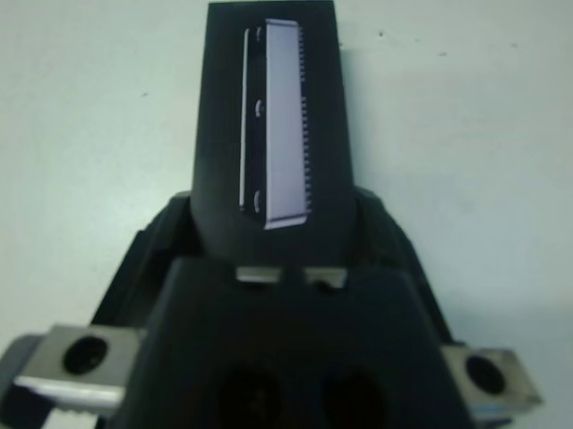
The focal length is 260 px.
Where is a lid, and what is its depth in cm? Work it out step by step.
Position in the image: (273, 124)
Opposite edges: (197, 134), (347, 134)
Apparent size = 347 - 197 = 150 px
Physical size ~ 5.8 cm
Distance from the camera = focal length * physical size / apparent size = 260 * 5.8 / 150 = 10.1 cm
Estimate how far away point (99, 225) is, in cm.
12.8
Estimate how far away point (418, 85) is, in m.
0.123
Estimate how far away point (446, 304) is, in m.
0.103
